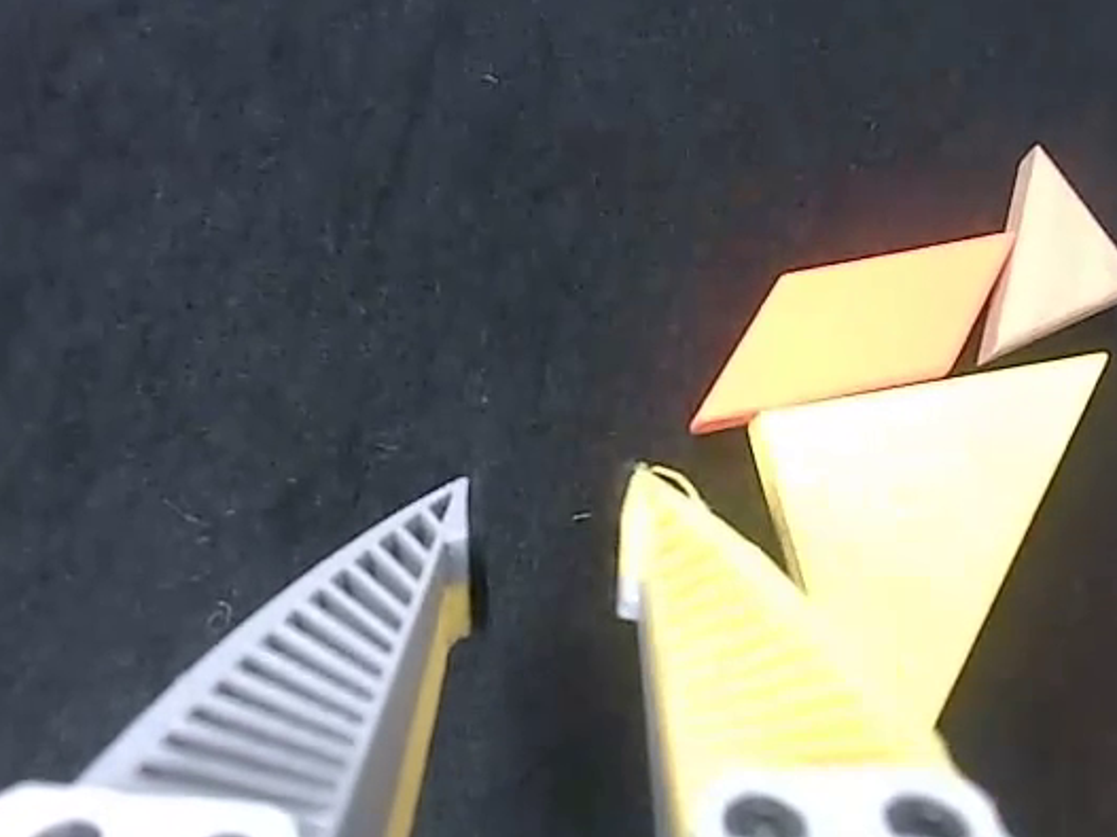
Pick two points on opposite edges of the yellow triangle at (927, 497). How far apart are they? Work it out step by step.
True span ≈ 4.9 cm
Edge pixels: (759, 417), (1019, 541)
Span in the image = √((1019 − 759)² + (541 − 417)²) = 288 px
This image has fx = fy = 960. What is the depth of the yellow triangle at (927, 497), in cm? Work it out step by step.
Distance = focal length × true span / span in the image = 960 × 4.9 / 288 = 16.3 cm
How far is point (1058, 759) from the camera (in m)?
0.158
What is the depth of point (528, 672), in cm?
16.0
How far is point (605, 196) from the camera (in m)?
0.193
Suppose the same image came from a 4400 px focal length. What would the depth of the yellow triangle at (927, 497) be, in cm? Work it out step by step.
Distance = focal length × true span / span in the image = 4400 × 4.9 / 288 = 74.9 cm
